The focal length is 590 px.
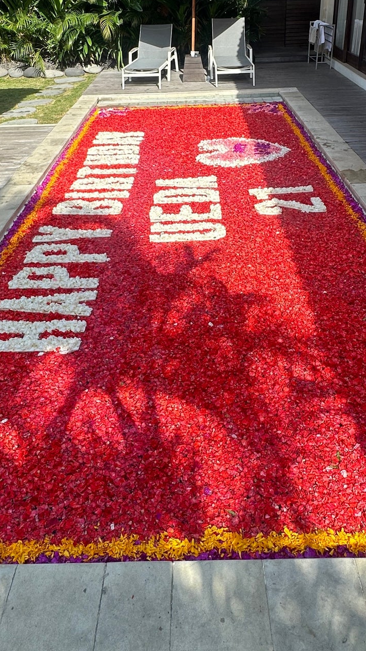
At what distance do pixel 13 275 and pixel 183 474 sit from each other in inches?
92.3

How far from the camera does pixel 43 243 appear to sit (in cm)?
498

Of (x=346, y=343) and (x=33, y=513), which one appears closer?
(x=33, y=513)

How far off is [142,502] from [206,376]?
881mm

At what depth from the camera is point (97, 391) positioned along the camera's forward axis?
3.36 meters

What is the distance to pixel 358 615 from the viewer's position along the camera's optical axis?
2.30 m

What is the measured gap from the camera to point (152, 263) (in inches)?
180

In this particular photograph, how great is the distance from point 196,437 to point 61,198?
3.59 m

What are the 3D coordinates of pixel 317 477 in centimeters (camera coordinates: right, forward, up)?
(61, 282, -66)

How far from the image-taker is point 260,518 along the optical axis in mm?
2661

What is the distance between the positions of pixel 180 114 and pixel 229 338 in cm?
578

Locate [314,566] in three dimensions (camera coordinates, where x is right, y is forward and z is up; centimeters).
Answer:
(51, 246, -89)

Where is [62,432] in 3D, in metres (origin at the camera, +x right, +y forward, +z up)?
(-0.60, 3.13, -0.51)

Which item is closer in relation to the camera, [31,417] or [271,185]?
[31,417]

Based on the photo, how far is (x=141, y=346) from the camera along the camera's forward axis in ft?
12.1

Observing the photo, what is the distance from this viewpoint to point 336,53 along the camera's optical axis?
11364 mm

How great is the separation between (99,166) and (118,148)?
71cm

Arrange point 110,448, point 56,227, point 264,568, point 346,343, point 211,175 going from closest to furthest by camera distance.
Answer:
point 264,568
point 110,448
point 346,343
point 56,227
point 211,175

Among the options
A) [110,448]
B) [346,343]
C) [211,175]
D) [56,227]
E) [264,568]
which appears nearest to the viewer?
[264,568]

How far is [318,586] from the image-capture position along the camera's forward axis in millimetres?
2397

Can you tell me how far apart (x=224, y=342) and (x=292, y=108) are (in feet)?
19.4

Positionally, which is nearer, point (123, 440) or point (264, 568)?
point (264, 568)

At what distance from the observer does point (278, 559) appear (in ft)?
8.17
